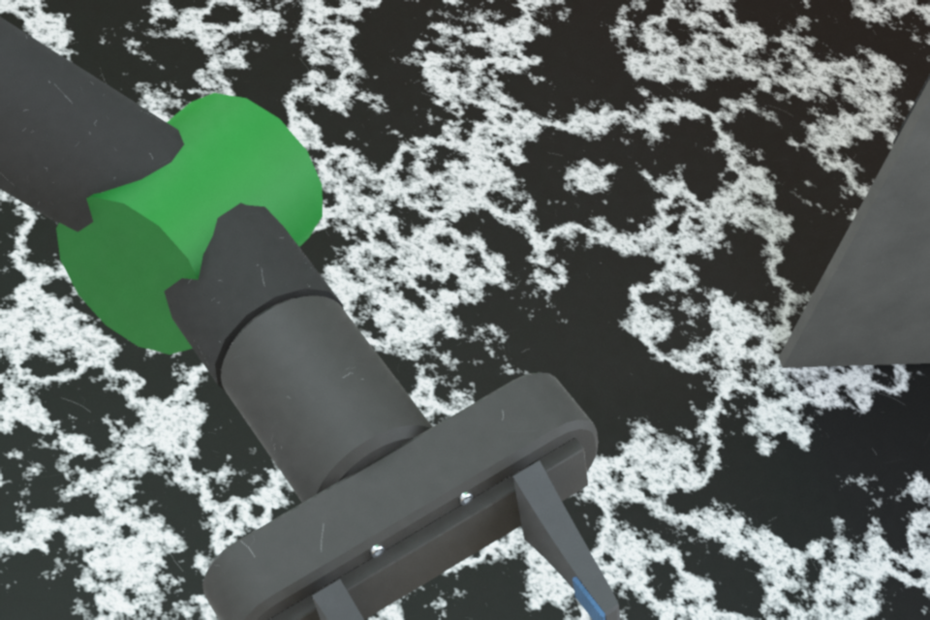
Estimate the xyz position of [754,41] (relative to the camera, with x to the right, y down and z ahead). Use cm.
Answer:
(34.4, -32.0, 252.3)

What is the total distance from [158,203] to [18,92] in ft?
0.203

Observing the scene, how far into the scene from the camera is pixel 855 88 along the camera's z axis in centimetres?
251.0

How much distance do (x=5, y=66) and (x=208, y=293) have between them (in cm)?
10.6

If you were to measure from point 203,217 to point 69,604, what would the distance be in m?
1.122

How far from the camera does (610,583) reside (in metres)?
1.961

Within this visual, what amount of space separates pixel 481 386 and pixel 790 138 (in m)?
0.566

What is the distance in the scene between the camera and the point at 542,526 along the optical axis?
27.12 inches

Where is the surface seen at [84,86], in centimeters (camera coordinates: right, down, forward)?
(-13.6, -8.0, 75.9)

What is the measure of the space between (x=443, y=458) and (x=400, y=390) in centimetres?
3.6

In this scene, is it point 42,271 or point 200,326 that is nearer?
point 200,326

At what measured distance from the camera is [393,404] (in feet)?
2.335

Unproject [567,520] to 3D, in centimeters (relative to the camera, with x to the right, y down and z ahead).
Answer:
(3.3, 6.8, 68.8)

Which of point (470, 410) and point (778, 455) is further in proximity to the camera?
point (778, 455)

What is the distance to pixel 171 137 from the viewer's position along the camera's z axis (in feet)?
2.538

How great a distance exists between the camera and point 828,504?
2.084 m

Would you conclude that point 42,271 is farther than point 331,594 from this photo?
Yes

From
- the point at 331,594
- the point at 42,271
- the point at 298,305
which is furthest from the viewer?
the point at 42,271

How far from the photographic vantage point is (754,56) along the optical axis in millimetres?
2504

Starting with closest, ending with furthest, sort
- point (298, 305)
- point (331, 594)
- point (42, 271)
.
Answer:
point (331, 594) → point (298, 305) → point (42, 271)

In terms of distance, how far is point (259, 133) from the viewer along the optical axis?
786 millimetres

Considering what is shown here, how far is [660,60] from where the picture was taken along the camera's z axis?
246.0 cm

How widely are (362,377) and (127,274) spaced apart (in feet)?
0.361
